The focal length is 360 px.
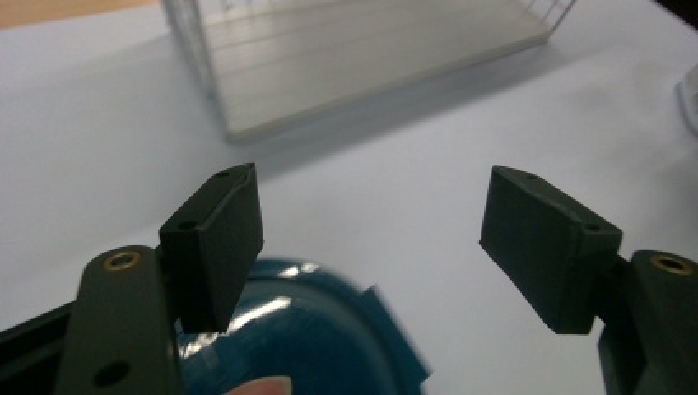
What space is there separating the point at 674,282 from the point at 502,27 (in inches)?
16.69

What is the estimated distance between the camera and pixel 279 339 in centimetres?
16.9

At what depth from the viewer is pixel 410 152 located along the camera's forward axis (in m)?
0.323

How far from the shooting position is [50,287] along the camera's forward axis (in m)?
0.227

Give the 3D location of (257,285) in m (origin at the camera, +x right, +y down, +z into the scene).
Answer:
(-0.045, 0.043, 0.177)

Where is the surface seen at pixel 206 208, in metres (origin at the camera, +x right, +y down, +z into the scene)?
(-0.032, 0.002, 0.080)

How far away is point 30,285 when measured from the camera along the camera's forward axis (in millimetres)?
226

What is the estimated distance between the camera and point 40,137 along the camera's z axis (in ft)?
0.909

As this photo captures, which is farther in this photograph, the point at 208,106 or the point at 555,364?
the point at 208,106

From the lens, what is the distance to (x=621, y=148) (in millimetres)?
361

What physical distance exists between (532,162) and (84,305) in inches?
13.95

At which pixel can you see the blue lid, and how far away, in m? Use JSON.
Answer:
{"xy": [305, 338], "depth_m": 0.171}

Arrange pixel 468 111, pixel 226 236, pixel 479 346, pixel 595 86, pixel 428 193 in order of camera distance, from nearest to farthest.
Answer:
pixel 226 236 < pixel 479 346 < pixel 428 193 < pixel 468 111 < pixel 595 86

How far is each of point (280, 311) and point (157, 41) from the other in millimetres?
308

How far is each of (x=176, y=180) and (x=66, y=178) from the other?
7.8 cm

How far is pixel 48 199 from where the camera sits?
255 millimetres

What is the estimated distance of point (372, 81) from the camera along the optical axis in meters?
0.338

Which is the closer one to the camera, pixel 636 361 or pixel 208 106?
pixel 636 361
